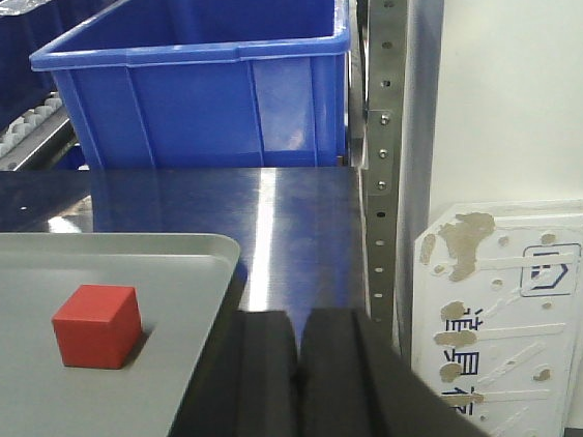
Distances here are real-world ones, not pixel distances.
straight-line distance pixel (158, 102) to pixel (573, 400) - 38.3 in
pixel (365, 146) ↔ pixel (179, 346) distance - 18.1 in
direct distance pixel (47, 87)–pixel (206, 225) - 24.7 in
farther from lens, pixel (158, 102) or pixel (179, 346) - pixel (158, 102)
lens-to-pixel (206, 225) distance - 19.0 in
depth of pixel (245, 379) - 3.5 in
